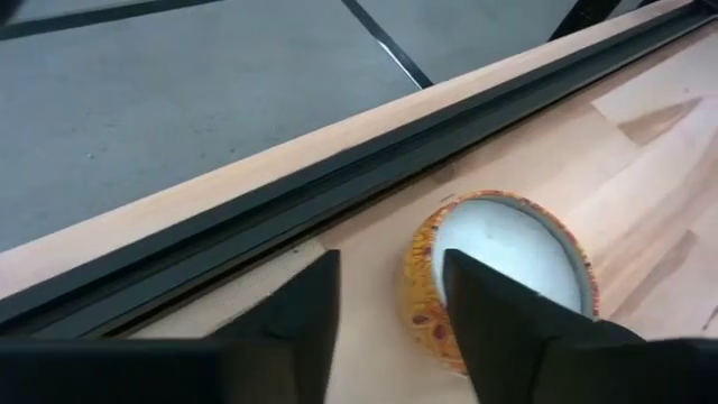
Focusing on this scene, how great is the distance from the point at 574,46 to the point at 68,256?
30.5 centimetres

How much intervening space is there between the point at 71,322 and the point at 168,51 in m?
1.48

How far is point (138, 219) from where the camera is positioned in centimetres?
12.9

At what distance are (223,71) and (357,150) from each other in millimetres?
1351

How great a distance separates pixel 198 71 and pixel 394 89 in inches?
29.65

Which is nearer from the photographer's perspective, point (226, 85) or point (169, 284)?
point (169, 284)

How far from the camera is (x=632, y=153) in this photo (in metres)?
0.22

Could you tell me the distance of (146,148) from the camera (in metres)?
1.09

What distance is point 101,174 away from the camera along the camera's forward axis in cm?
101.1

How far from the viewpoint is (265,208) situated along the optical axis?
136mm

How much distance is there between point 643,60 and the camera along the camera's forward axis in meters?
0.28

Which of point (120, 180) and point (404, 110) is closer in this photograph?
point (404, 110)

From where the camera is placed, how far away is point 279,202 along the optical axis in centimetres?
13.9

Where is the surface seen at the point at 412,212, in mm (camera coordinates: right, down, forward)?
(24, 3, 171)

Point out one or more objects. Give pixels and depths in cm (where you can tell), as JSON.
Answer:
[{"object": "black rail", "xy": [336, 192], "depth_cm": 15.1}, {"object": "orange candle", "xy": [506, 269]}]

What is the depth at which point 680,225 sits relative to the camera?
0.20 meters

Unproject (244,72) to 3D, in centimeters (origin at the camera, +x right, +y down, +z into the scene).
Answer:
(-43.5, -49.4, 134.3)

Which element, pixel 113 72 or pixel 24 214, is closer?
pixel 24 214
